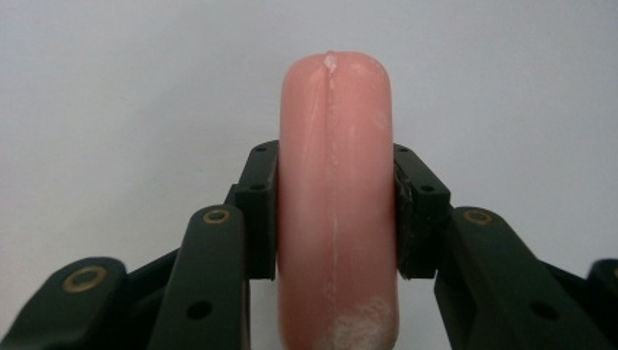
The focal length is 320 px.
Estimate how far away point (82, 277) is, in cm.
5.7
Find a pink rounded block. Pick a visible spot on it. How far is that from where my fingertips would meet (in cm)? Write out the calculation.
Where the fingertips would meet: at (323, 161), depth ≈ 10.8 cm
Pink rounded block: at (337, 258), depth ≈ 7.0 cm
Ahead = object depth - fingertip depth = 7.0 - 10.8 = -3.8 cm
Right of the fingertips ≈ 0.2 cm
Down from the fingertips ≈ 2.3 cm
Straight-line distance = sqrt(ahead^2 + right^2 + down^2) = sqrt((-3.8)^2 + 0.2^2 + 2.3^2) = 4.4 cm
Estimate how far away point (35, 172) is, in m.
0.152
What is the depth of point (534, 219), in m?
0.167
